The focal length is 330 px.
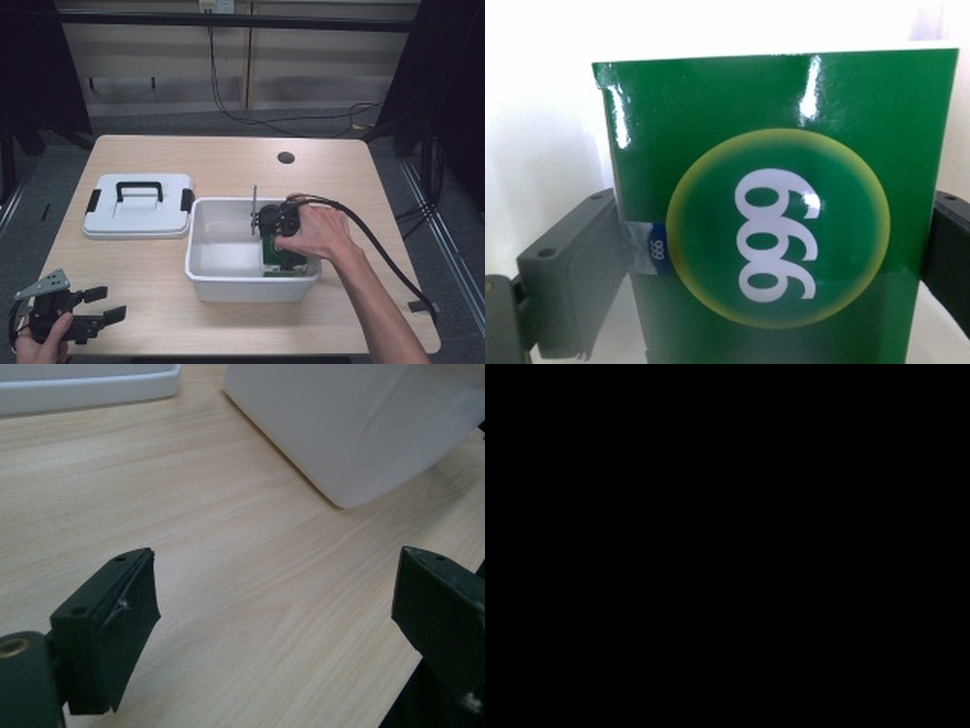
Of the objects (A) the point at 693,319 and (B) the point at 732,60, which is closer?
(B) the point at 732,60

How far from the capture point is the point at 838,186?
0.07m

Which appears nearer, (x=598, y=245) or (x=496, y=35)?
(x=598, y=245)

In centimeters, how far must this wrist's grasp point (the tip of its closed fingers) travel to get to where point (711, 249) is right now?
3.7

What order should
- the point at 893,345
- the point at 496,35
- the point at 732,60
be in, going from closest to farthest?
the point at 732,60, the point at 893,345, the point at 496,35

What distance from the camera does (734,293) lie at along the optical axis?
0.272 feet

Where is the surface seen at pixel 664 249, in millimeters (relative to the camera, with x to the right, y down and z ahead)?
(-15, 17, 82)

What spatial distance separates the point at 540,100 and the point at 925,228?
168mm

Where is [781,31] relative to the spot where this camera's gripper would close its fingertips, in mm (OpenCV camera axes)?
(12, -75, 37)

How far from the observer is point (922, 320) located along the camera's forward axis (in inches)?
7.27

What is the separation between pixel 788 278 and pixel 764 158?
3.1 cm

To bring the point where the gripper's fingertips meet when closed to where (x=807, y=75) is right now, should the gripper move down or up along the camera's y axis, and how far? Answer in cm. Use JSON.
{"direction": "up", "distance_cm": 2.8}

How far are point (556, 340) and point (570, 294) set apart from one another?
0.01 m

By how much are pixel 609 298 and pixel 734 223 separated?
0.117ft

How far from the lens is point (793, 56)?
64 mm

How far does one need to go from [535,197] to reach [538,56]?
0.07 m

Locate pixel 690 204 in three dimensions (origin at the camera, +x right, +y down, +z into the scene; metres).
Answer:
(-0.009, 0.005, 0.077)

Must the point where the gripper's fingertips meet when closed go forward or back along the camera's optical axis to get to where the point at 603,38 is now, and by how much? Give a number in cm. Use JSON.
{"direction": "forward", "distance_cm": 4.1}

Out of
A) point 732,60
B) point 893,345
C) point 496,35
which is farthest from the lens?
point 496,35

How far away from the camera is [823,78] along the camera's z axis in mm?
65

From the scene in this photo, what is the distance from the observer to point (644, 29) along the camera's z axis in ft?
0.50

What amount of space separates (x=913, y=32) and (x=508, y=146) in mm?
201

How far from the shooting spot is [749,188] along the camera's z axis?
2.93 inches

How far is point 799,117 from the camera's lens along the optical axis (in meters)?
0.07

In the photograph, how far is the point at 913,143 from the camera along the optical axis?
69 millimetres

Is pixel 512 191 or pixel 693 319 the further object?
pixel 512 191

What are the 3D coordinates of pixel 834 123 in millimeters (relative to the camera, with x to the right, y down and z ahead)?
(22, -12, 68)
